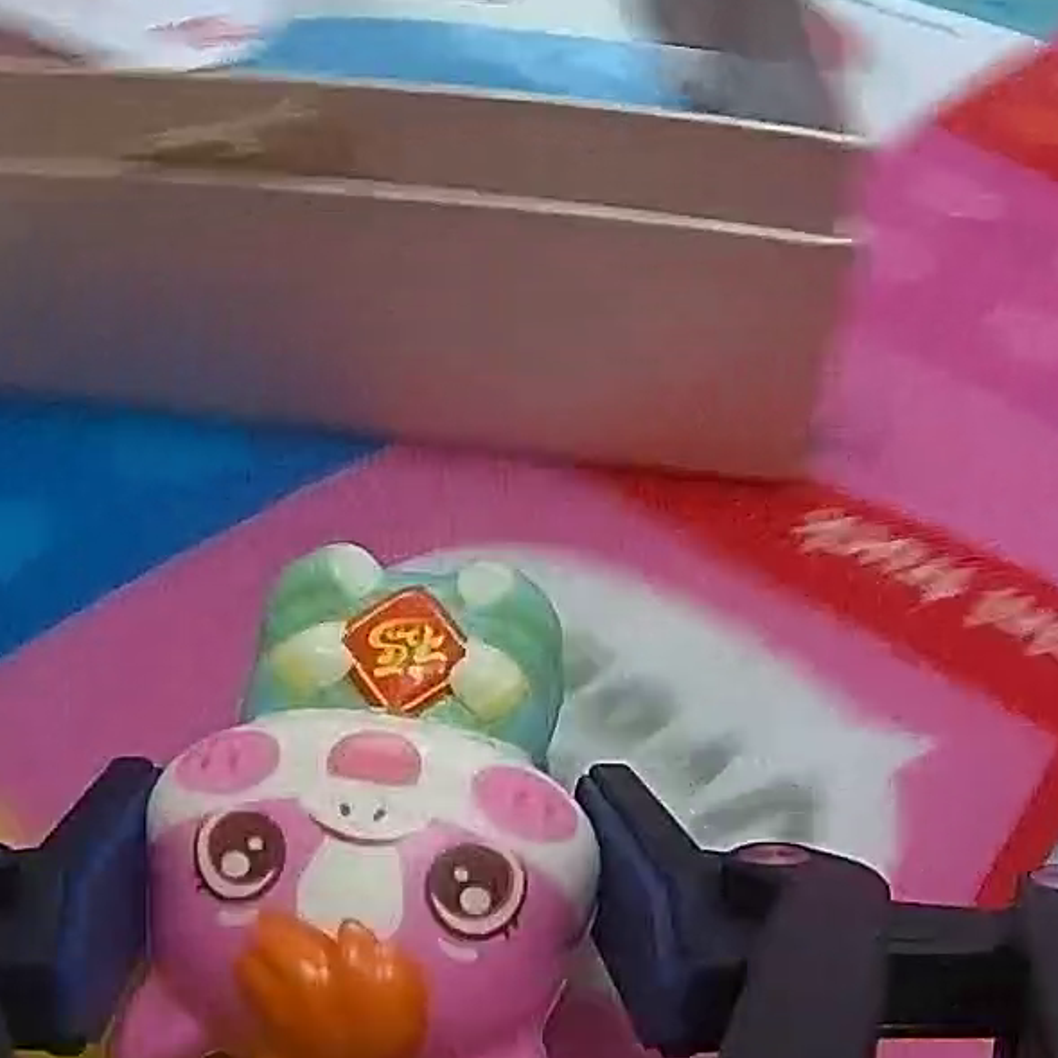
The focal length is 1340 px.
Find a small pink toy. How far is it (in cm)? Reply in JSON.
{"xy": [369, 895], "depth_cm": 10.6}
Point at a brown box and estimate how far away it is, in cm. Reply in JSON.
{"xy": [349, 254], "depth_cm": 20.9}
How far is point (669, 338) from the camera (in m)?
0.209
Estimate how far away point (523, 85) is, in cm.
20.5
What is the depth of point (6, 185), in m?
0.212
